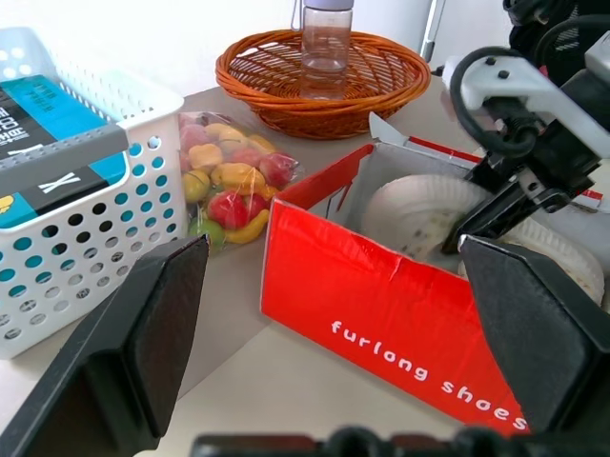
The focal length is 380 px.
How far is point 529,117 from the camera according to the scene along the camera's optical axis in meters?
0.18

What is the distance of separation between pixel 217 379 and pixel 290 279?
0.259ft

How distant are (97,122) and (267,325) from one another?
0.686ft

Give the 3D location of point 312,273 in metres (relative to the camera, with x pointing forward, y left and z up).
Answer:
(0.222, -0.005, -0.026)

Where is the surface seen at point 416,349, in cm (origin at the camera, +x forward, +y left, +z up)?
(20.9, -6.3, -6.8)

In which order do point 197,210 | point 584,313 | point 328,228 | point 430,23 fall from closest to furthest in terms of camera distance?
point 584,313 < point 328,228 < point 197,210 < point 430,23

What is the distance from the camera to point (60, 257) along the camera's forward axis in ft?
0.75

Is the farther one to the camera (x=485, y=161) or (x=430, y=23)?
(x=430, y=23)

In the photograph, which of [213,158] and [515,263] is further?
[213,158]

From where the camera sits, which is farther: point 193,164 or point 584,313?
point 193,164

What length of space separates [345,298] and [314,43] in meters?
0.36

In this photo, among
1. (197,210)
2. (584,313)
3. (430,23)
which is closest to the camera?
(584,313)

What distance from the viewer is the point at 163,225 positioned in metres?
0.28

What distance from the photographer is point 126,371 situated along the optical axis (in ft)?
0.20

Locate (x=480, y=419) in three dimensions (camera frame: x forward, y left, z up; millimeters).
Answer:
(208, -99, -107)

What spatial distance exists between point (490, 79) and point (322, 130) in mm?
282

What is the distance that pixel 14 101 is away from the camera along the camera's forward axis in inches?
12.67

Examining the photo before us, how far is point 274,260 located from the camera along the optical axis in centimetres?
23.5

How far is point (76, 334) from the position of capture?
0.06 metres

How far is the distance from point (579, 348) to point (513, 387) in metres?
0.02

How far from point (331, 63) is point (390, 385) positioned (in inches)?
15.28

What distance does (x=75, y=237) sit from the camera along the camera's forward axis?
22.8 centimetres

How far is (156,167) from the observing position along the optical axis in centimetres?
24.2
